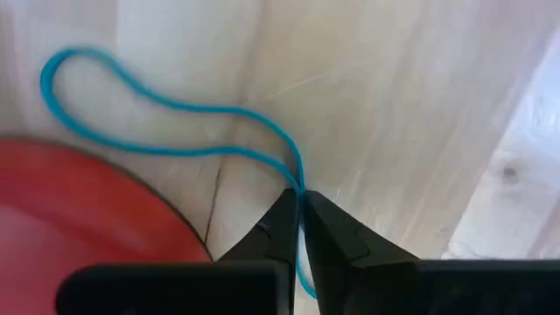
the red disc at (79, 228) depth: 0.09 metres
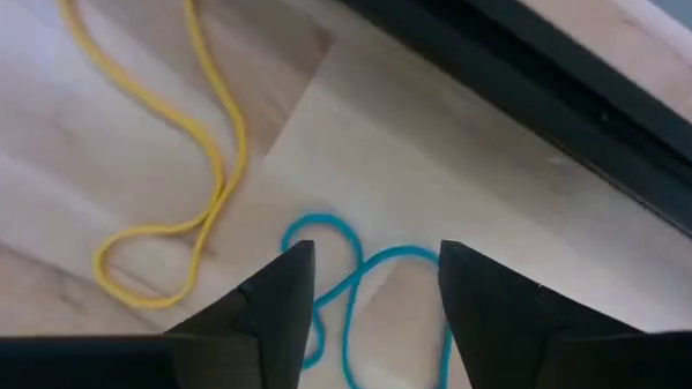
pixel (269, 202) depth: 0.12 metres
